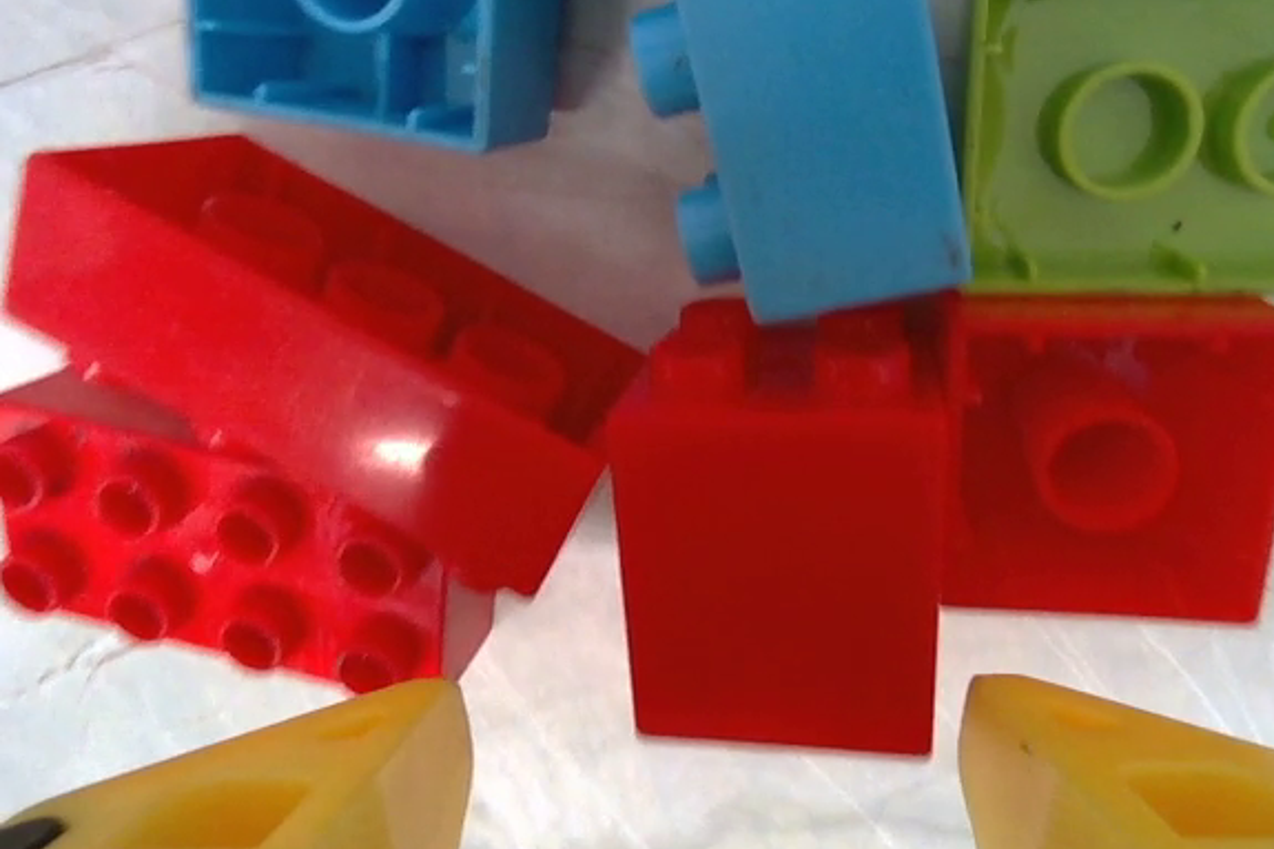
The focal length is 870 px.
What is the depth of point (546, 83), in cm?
9.6
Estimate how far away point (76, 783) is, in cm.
16.0
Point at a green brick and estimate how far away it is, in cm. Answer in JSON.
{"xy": [1193, 123], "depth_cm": 8.2}
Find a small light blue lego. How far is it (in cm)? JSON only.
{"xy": [794, 36], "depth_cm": 6.8}
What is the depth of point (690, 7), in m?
0.069
